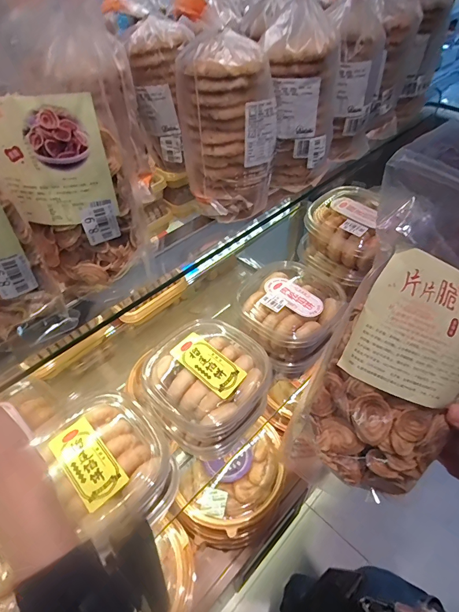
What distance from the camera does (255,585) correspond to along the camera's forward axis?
1170 millimetres

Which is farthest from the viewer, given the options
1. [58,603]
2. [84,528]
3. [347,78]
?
[347,78]

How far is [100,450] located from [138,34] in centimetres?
52.3

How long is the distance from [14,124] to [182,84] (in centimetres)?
20.5

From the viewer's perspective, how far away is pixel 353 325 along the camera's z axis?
0.271 m

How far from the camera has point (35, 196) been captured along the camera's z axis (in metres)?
0.306

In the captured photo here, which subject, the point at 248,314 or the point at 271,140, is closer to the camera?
the point at 271,140

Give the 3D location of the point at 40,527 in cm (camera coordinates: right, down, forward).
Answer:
(-13.5, 15.9, 25.9)

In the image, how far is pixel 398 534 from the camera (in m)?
1.139

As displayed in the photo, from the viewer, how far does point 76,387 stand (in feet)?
3.473

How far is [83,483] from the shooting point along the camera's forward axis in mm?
415

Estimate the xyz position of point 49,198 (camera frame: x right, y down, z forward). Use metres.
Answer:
(-0.152, -0.091, 0.305)

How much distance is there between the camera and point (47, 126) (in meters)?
0.269

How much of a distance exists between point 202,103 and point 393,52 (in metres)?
0.396

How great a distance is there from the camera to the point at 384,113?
0.653 meters

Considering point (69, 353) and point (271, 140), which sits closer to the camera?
point (271, 140)

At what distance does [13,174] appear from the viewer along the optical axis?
0.971 feet

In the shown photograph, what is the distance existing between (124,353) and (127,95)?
82.9cm

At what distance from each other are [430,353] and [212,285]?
1.177 metres

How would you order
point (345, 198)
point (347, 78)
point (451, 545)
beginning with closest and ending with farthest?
point (347, 78)
point (345, 198)
point (451, 545)

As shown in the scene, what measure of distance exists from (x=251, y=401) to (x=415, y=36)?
0.655 m

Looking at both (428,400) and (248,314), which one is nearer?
(428,400)

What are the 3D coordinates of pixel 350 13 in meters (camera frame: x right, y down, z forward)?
(0.160, -0.390, 0.480)
